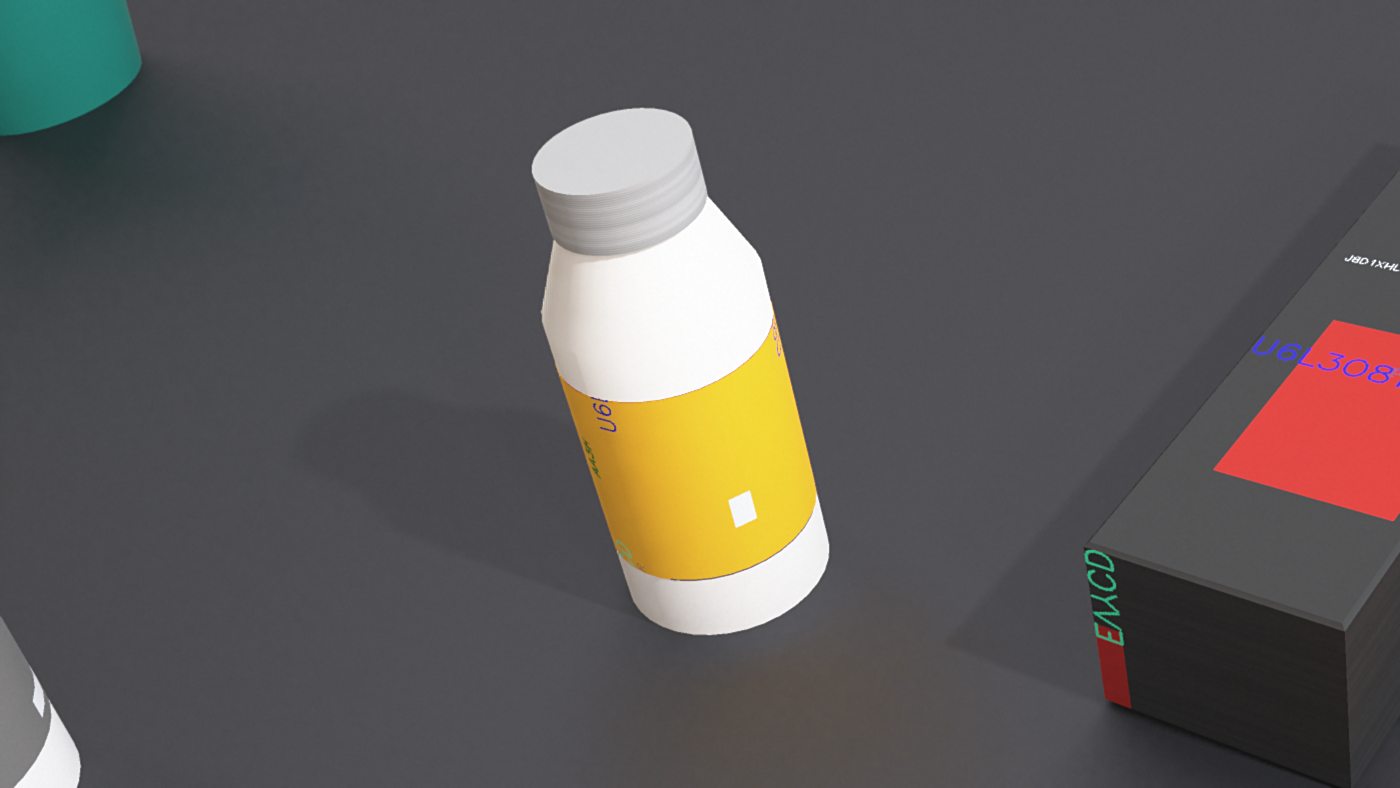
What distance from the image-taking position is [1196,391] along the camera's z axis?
1.406ft

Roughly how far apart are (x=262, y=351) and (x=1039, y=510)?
8.85 inches

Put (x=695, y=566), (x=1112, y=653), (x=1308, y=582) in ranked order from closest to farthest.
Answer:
(x=1308, y=582) < (x=1112, y=653) < (x=695, y=566)

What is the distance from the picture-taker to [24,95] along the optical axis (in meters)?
0.67

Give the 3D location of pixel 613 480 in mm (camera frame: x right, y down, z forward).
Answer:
(-17, 17, 384)

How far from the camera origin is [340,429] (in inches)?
19.30

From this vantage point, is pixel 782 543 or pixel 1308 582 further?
pixel 782 543

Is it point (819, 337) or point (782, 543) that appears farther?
point (819, 337)

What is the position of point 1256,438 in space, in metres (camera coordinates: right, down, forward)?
(0.099, 0.008, 0.352)

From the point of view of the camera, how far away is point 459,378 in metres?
0.50

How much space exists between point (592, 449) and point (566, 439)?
83 mm

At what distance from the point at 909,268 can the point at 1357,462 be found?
168 mm

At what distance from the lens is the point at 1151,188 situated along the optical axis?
49.6 centimetres

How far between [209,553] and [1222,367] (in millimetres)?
235

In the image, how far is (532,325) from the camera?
1.670 ft

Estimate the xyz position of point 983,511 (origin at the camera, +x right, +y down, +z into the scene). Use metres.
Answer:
(0.059, 0.025, 0.413)

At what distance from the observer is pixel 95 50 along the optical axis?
0.67m

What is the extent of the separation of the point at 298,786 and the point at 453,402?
0.12 meters

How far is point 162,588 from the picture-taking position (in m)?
0.45

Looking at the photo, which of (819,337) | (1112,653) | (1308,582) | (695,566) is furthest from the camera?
(819,337)

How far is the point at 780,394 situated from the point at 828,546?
0.153ft

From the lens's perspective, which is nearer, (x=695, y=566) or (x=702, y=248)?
(x=702, y=248)

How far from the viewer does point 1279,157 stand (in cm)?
49.5
